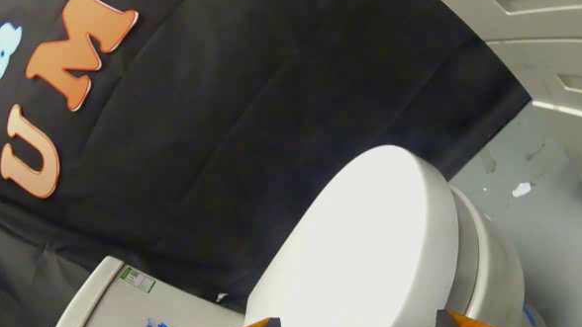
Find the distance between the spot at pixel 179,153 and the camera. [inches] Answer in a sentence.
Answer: Along the camera's viewing axis, the spot at pixel 179,153 is 42.9 in out.
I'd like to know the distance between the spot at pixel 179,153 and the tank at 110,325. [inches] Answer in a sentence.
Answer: Taking depth into account, the spot at pixel 179,153 and the tank at 110,325 are 30.0 in apart.
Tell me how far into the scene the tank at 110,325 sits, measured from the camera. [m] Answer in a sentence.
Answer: The tank at 110,325 has a depth from the camera of 0.413 m.
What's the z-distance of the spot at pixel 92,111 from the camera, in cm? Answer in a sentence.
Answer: The spot at pixel 92,111 is at a depth of 98.1 cm.
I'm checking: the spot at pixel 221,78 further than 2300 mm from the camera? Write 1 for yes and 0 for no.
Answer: 0
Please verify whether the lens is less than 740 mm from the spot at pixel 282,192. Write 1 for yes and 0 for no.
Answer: 0
